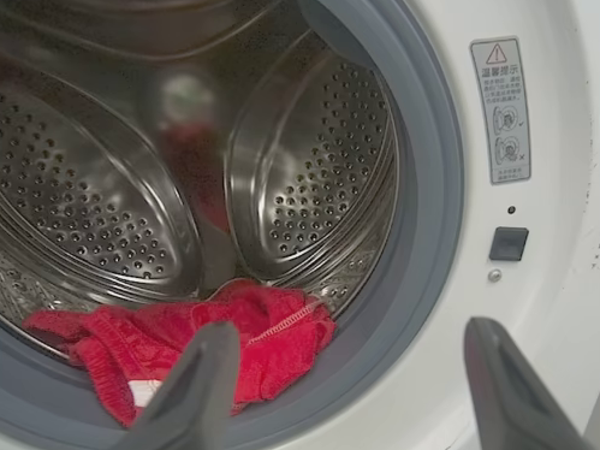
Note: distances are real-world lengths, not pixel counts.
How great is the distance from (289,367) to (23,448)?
17.5 centimetres

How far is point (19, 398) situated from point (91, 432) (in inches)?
1.91

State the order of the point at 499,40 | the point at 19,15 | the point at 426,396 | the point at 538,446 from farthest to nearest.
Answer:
1. the point at 19,15
2. the point at 426,396
3. the point at 499,40
4. the point at 538,446

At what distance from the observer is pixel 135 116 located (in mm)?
669

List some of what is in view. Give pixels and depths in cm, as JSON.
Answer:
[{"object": "drum", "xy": [84, 171], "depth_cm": 68.7}]

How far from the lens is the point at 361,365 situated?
378 millimetres

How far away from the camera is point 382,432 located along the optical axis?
0.404 meters

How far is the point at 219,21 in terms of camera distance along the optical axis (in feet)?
2.046

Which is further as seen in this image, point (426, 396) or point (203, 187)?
point (203, 187)

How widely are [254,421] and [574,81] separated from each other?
287 millimetres

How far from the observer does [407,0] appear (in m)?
0.304

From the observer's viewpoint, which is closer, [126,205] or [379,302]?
[379,302]

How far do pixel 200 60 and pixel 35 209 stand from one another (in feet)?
0.846

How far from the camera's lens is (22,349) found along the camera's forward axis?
1.357ft

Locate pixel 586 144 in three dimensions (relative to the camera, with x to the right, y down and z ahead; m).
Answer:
(0.165, -0.046, 0.328)

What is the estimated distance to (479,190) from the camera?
0.346 metres

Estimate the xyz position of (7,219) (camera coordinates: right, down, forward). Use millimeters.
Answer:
(-331, -4, 697)

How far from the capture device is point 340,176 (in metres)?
0.707
